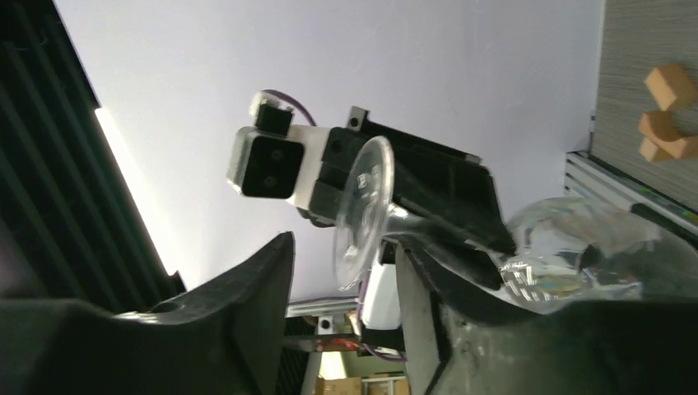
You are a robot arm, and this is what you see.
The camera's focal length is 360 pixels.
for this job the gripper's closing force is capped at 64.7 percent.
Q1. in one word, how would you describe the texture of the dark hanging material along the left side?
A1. pleated

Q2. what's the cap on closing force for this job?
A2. it's capped at 64.7 percent.

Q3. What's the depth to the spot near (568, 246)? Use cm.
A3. Roughly 16.3 cm.

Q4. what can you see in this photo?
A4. a clear stemmed glass, dark gripper fingers, a black and white robot arm, some tan blocks on a grey surface, a pale wall and dark folded material on the left.

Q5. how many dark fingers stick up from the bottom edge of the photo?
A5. two fingers

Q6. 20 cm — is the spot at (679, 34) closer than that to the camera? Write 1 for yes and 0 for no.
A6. 0

